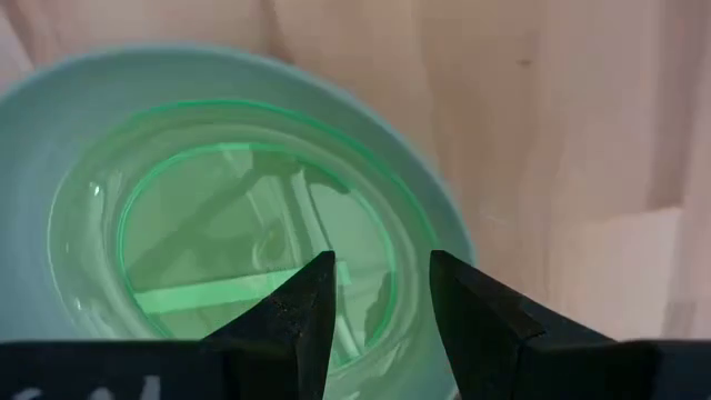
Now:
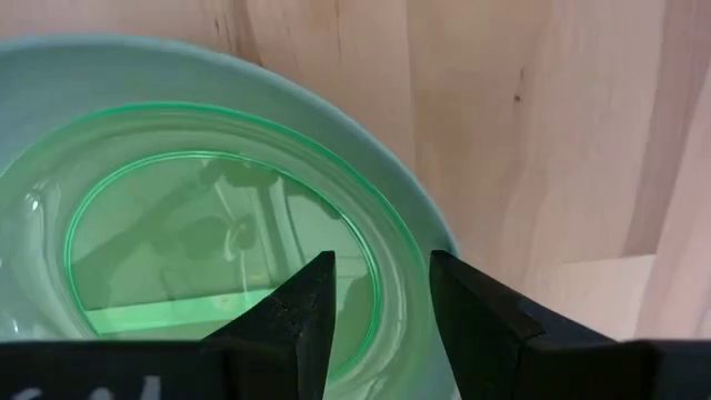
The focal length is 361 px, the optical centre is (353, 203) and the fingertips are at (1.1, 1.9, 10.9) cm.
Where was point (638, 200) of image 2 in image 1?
[656, 153]
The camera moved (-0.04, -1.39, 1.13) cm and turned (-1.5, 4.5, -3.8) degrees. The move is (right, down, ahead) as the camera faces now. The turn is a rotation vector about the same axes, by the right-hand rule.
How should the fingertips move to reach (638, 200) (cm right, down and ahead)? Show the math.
Same point in image 1: (656, 153)
Lens distortion: small
Corrected for the turn = (656, 153) rotated by (1.5, -4.5, 3.8) degrees = (614, 165)
Shift in y = 165 − 200 = -35 px
Pixels from centre = 165 − 203 = -38 px
Depth = (focal length × move down − pixels from centre × move ahead) ÷ shift = (361 × (-1.39) − (-38) × 1.13) ÷ (-35) = (-501.79 − (-42.94)) ÷ (-35) = -458.85 ÷ (-35) = 13.1 cm
Right of the camera ≈ 10.5 cm
Down from the camera ≈ -0.1 cm
From the fingertips = (right, down, depth) − fingertips = (10.5, -0.1, 13.1) − (1.1, 1.9, 10.9) = (9.4, -2.0, 2.2) cm
Would closing now pinch that exact spot? no
